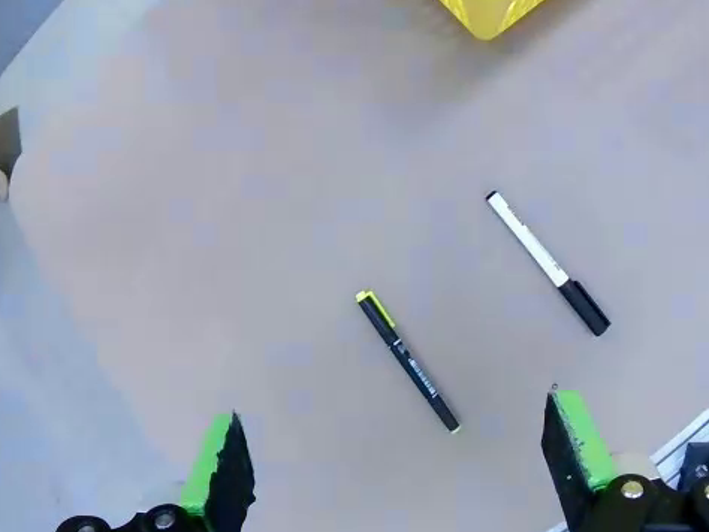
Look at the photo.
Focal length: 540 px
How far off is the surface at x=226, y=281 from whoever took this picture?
44.9 cm
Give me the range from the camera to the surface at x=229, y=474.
12.4 cm
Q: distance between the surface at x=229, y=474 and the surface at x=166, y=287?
36.5 cm
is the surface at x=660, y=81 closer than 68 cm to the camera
Yes
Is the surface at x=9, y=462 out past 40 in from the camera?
Yes
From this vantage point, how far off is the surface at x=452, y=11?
38.0 cm
